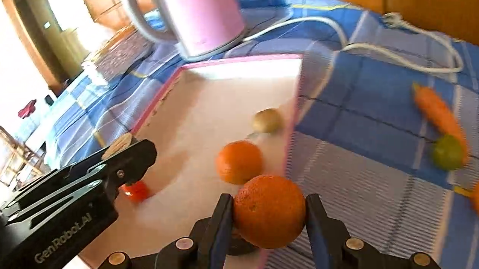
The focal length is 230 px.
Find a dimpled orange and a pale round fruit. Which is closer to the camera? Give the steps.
Dimpled orange: at (270, 210), depth ≈ 10.3 cm
Pale round fruit: at (267, 120), depth ≈ 22.7 cm
Depths: 10.3 < 22.7
Closer: dimpled orange
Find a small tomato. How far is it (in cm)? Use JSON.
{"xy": [135, 190], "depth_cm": 20.0}
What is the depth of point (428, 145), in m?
0.195
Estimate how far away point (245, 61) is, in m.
0.298
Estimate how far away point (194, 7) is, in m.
0.325
